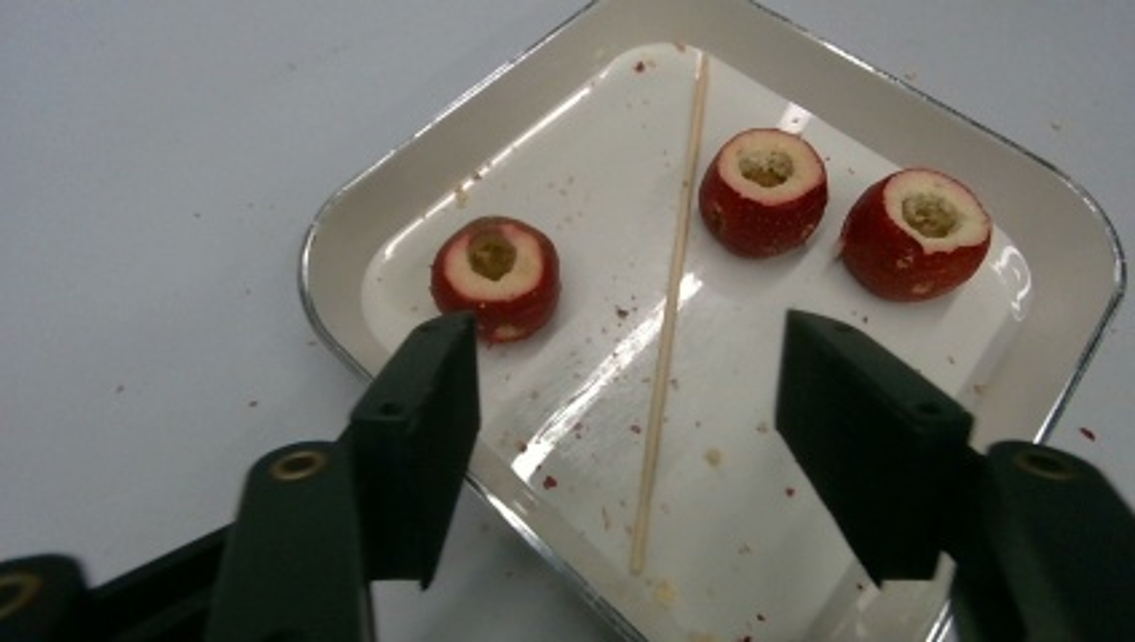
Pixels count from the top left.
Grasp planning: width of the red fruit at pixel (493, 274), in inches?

Around 1.1 inches across.

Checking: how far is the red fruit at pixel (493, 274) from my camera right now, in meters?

Close to 0.129 meters.

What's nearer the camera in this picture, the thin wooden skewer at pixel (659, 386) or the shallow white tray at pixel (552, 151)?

Should be the thin wooden skewer.

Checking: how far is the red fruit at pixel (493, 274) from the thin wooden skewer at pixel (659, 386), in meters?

I get 0.046 meters.

